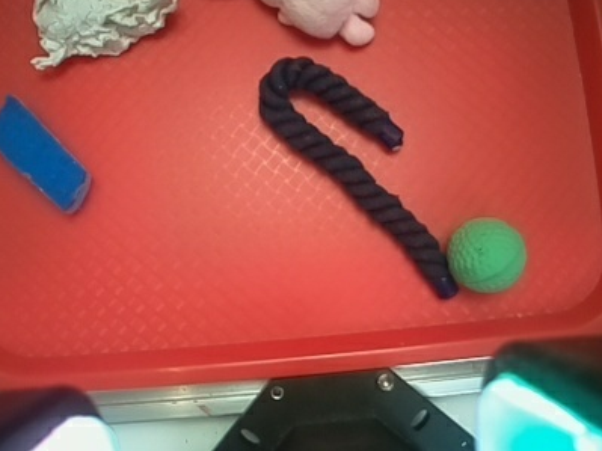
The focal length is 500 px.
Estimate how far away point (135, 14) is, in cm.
27.1
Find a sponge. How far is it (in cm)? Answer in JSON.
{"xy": [36, 154], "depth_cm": 27.0}
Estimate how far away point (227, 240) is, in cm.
27.6
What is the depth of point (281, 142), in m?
0.279
